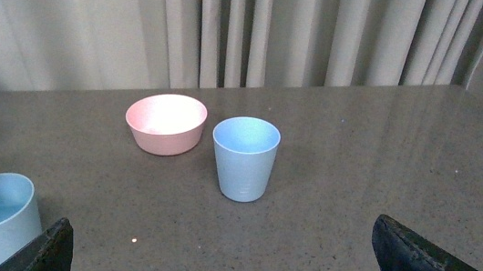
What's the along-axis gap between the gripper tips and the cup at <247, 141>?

About 32.1 centimetres.

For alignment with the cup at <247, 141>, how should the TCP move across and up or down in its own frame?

6.1 centimetres to the right, 15.4 centimetres down.

